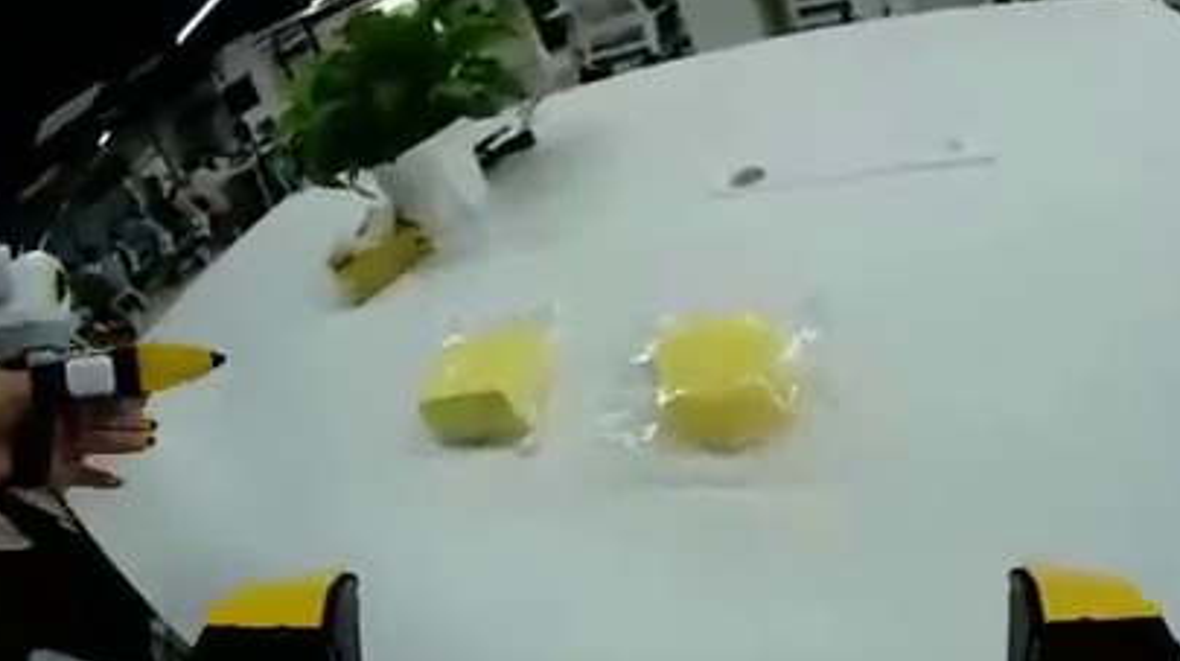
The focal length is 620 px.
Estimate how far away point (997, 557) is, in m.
0.24
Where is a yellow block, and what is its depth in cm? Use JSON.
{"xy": [724, 377], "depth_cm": 35.0}
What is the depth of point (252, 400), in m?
0.64
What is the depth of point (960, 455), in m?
0.29
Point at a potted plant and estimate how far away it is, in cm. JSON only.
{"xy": [374, 103], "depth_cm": 66.5}
